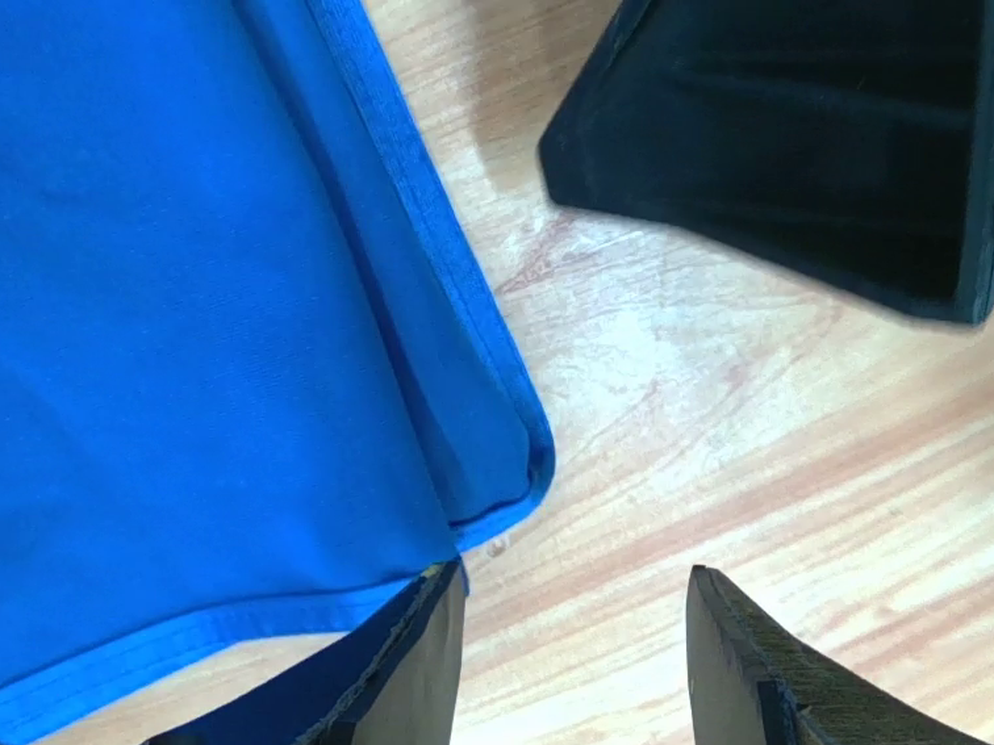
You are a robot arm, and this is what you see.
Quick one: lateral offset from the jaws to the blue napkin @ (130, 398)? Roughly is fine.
left 9 cm
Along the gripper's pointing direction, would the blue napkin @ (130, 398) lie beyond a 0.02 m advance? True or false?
true
